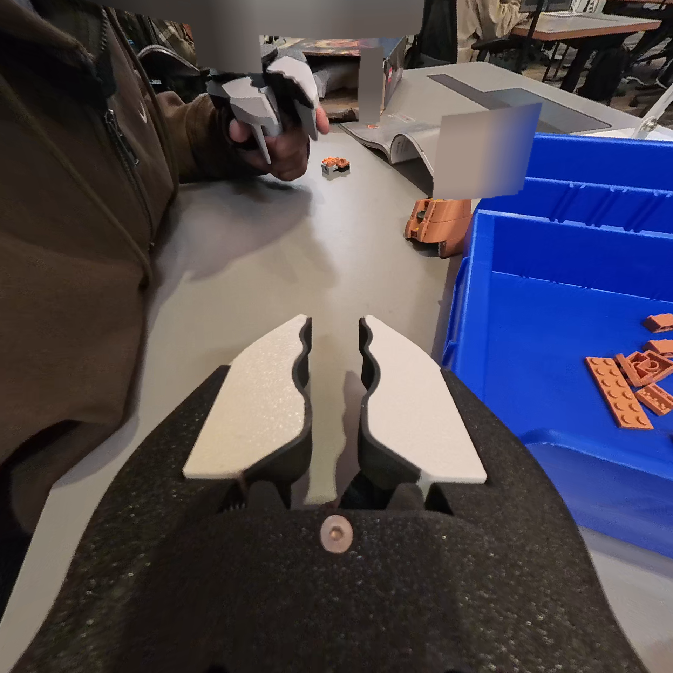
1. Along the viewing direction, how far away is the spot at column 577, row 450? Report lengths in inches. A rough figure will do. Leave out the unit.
3
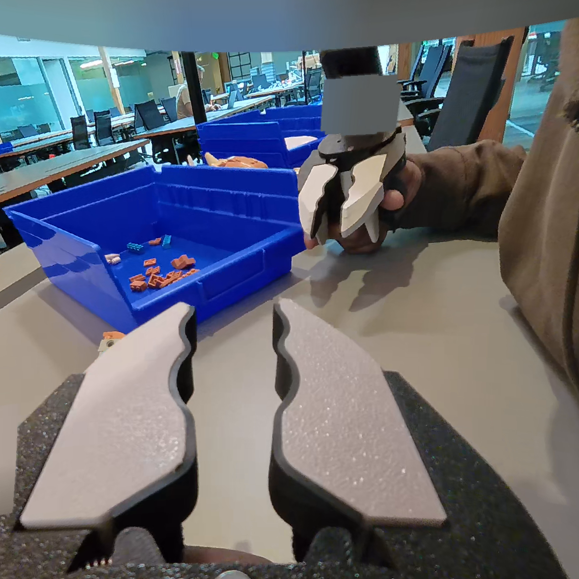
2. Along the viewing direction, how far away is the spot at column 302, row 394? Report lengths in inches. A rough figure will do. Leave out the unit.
3
